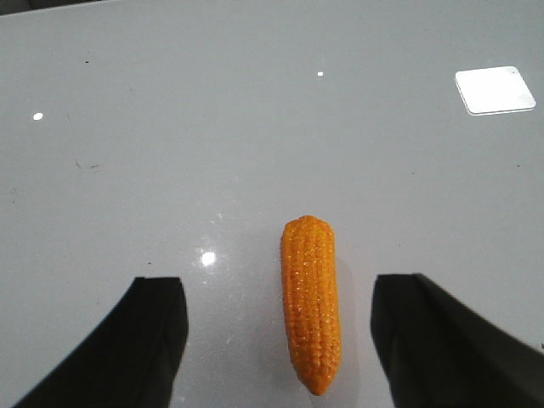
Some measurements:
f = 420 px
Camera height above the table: 13 inches
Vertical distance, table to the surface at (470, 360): 10 inches
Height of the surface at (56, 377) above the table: 10 inches
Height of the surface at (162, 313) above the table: 10 inches
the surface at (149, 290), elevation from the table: 10 inches
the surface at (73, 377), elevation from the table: 10 inches
